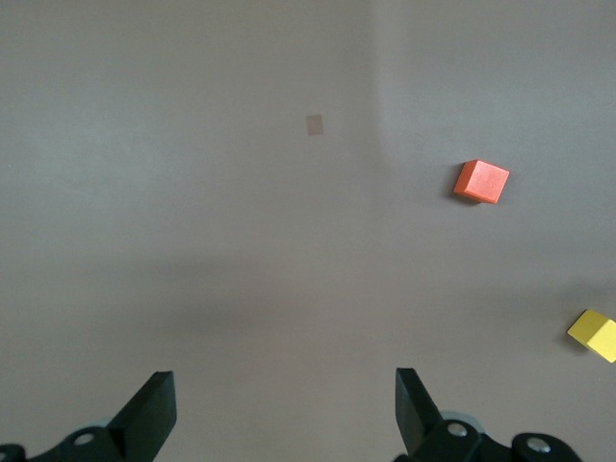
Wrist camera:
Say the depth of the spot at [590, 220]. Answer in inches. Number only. 22.3
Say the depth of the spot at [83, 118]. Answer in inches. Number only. 22.6
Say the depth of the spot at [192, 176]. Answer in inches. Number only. 22.9
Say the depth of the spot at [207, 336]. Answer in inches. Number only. 24.1
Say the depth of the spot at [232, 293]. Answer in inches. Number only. 23.7
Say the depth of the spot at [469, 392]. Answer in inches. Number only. 23.9
